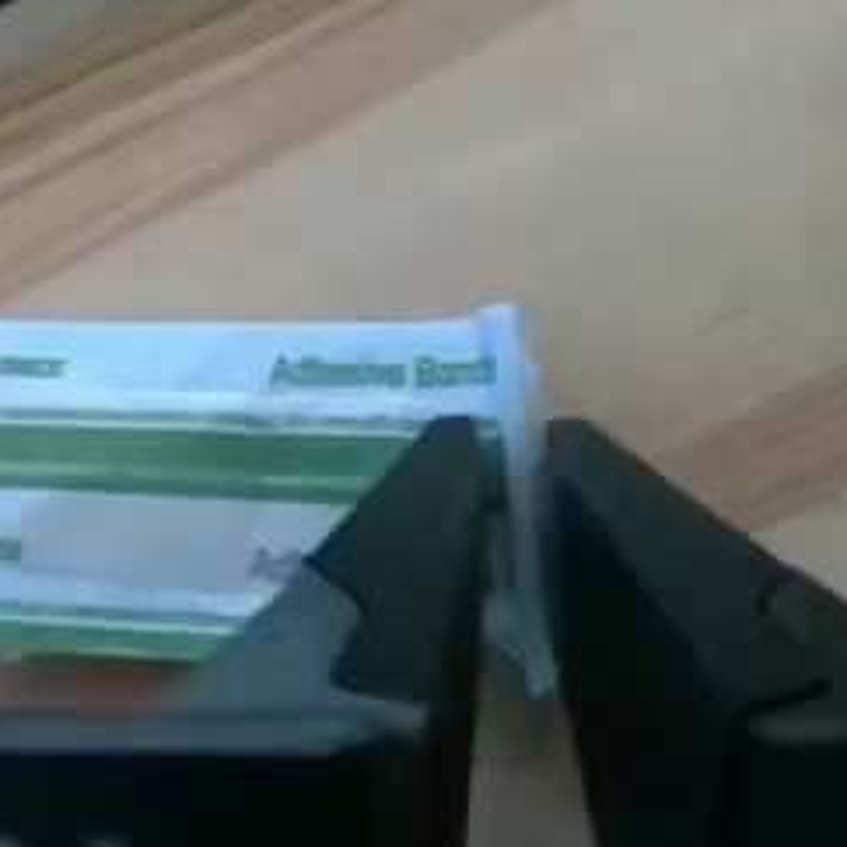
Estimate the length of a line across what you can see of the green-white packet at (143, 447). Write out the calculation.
Physical size ≈ 3.3 cm
Edges: (143, 323), (143, 656)
Size in the image = 656 - 323 = 333 px
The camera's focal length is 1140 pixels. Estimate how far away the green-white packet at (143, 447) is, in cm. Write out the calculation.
Depth = focal length × physical size / size in the image = 1140 × 3.3 / 333 = 11.3 cm
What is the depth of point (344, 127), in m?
0.137
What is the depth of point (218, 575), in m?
0.106
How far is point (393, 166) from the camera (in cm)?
13.4
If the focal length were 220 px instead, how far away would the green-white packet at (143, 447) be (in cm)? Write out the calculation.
Depth = focal length × physical size / size in the image = 220 × 3.3 / 333 = 2.2 cm
